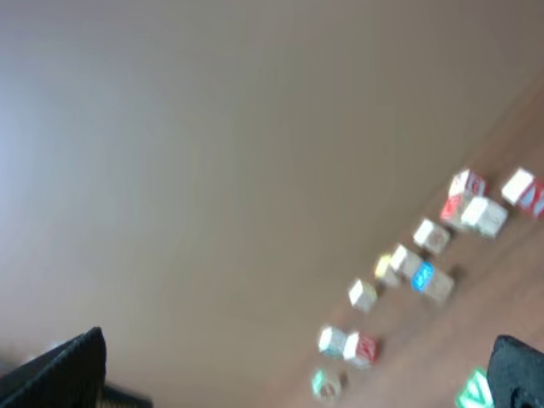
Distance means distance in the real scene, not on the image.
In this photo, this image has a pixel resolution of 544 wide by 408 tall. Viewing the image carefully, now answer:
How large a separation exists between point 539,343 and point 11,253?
91.3 centimetres

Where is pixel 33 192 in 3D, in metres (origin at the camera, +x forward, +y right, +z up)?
(0.751, -0.434, 0.020)

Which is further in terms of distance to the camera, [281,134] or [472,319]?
[281,134]

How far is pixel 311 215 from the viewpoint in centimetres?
67.2

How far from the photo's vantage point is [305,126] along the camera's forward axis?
1.982 ft

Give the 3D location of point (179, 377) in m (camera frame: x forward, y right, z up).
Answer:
(0.931, -0.213, -0.404)

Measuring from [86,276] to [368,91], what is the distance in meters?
0.662

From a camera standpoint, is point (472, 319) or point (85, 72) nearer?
point (472, 319)

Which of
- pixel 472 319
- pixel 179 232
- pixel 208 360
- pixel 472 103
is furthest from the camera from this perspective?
pixel 208 360

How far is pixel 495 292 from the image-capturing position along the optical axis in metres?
0.360

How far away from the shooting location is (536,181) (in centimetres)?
35.3

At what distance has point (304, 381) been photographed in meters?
0.694

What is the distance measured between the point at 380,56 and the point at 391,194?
210mm

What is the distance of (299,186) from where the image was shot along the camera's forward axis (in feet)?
2.140

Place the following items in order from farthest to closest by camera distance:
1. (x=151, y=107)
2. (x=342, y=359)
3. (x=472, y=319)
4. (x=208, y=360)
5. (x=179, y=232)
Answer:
(x=208, y=360) > (x=179, y=232) > (x=151, y=107) > (x=342, y=359) > (x=472, y=319)

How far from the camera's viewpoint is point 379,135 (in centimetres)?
58.6

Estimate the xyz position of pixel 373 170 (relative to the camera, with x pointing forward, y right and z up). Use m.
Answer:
(0.613, 0.159, 0.052)

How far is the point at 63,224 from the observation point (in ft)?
2.560

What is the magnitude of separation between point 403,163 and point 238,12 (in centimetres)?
32.2

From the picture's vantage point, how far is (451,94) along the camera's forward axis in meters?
0.538

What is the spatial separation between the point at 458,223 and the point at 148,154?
0.492m

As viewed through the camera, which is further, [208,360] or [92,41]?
[208,360]

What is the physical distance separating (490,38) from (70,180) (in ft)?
2.308
